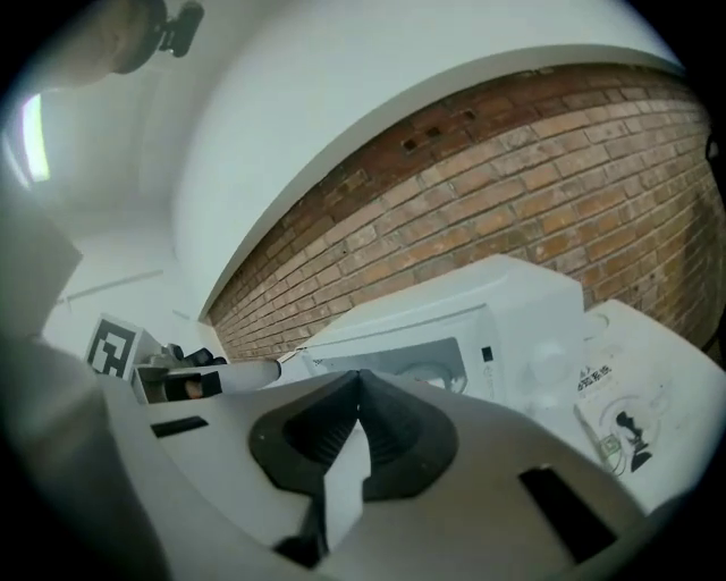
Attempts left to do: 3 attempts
Need the closer of the spot at pixel (305, 335) and the spot at pixel (236, 343) to the camera. Reply in plain English.
It looks like the spot at pixel (305, 335) is nearer.
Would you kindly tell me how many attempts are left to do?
There are 3 attempts left to do.
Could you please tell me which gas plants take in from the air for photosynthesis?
Plants take in carbon dioxide for photosynthesis.
The microwave at (477, 311): less than 0.42 m from camera? (Y/N)
Y.
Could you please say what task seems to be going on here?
A gripper seems to be approaching or working near a white microwave-like appliance, though the exact task isn't clear.
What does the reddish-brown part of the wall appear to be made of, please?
It appears to be brick.
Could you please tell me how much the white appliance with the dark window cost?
I'm sorry, but I can't tell its price from a photo.
